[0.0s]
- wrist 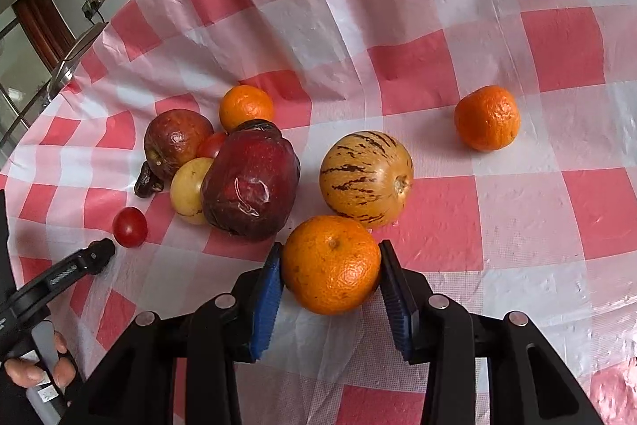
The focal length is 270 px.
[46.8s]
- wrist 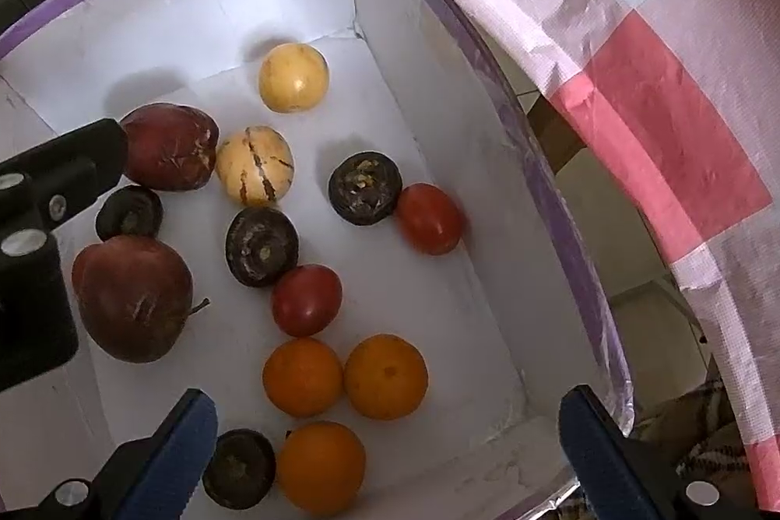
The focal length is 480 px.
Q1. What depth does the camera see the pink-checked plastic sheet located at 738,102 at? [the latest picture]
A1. 82mm.

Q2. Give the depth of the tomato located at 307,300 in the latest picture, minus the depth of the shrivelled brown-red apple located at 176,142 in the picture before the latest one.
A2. 43mm.

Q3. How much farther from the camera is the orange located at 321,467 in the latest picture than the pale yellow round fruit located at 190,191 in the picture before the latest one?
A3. 47mm.

